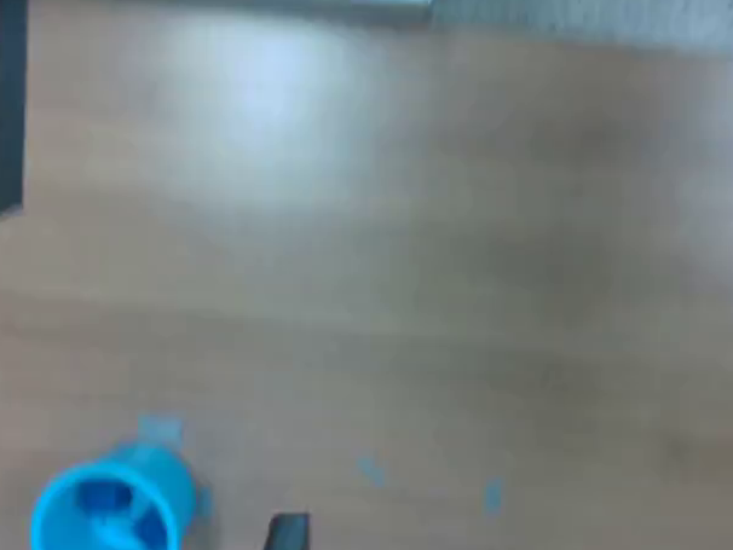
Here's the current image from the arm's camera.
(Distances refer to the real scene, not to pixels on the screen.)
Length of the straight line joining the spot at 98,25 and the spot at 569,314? Estimated: 387 millimetres.
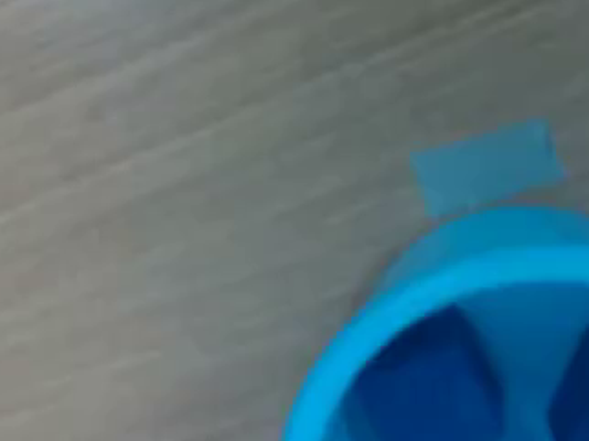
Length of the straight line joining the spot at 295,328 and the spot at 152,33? Estimated: 79 millimetres.
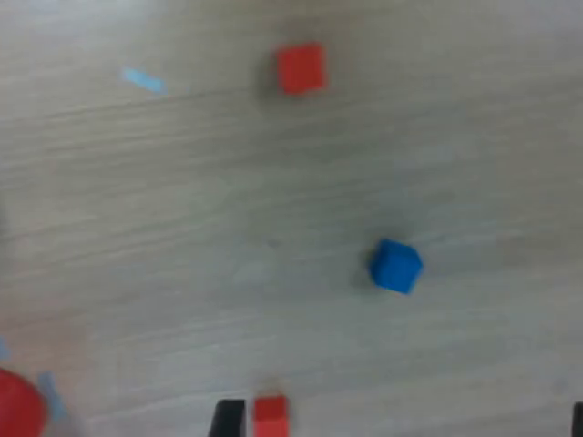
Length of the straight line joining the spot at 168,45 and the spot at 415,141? Estimated: 167 millimetres.
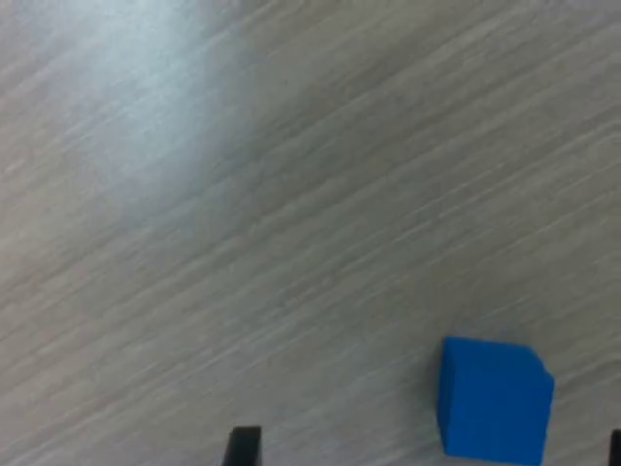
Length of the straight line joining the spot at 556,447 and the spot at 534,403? Estimated: 42 millimetres.
